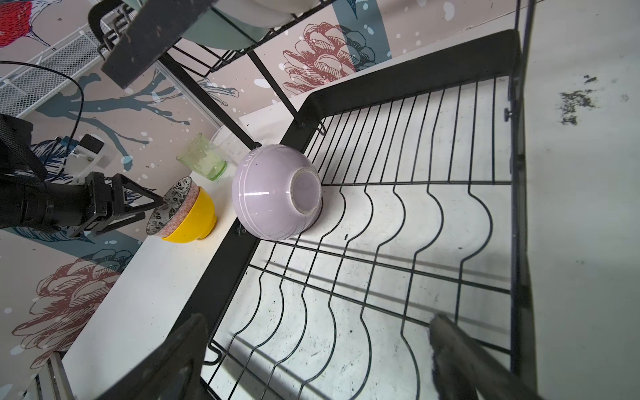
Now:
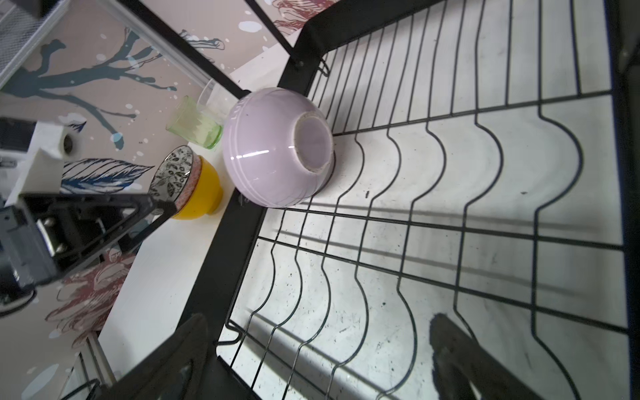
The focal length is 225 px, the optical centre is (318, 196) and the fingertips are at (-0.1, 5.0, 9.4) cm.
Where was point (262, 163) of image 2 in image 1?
[263, 202]
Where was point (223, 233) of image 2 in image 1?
[219, 258]
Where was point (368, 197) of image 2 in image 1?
[346, 239]
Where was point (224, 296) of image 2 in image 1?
[211, 316]
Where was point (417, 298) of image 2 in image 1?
[377, 327]
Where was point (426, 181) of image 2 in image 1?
[391, 231]
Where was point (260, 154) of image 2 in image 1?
[262, 194]
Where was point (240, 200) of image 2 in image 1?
[238, 230]
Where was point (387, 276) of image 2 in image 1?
[355, 307]
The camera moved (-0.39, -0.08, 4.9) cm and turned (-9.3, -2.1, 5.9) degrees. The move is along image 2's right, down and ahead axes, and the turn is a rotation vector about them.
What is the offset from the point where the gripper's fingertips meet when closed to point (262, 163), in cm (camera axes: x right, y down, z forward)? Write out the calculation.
Same point in image 1: (263, 202)
Lens distortion: small
With the camera's turn undone = (263, 202) rotated by (9.3, 2.1, -5.9) degrees = (270, 171)
Parallax in x = 270 − 262 = 8 px, too small to triangulate
Estimated depth ≈ 18.8 cm
Right of the camera ≈ -4.7 cm
Down from the camera ≈ -2.6 cm
From the fingertips = (right, down, depth) − fingertips = (-4.7, -2.6, 18.8) − (-0.1, 5.0, 9.4) = (-4.6, -7.6, 9.4) cm
Would closing now pinch that exact spot? no
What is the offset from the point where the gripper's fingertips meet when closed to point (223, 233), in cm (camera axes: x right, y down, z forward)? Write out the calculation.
Same point in image 1: (219, 258)
Lens distortion: small
With the camera's turn undone = (219, 258) rotated by (9.3, 2.1, -5.9) degrees = (236, 228)
Parallax in x = 236 − 223 = 13 px
Pixels from centre = 236 − 318 = -82 px
Depth = (focal length × move right − pixels from centre × move ahead) ÷ parallax = (225 × (-0.39) − (-82) × 4.9) ÷ 13 = (-87.75 − (-401.8)) ÷ 13 = 314.05 ÷ 13 = 24.2 cm
Right of the camera ≈ -10.3 cm
Down from the camera ≈ 3.8 cm
From the fingertips = (right, down, depth) − fingertips = (-10.3, 3.8, 24.2) − (-0.1, 5.0, 9.4) = (-10.2, -1.2, 14.8) cm
Would closing now pinch that exact spot? no
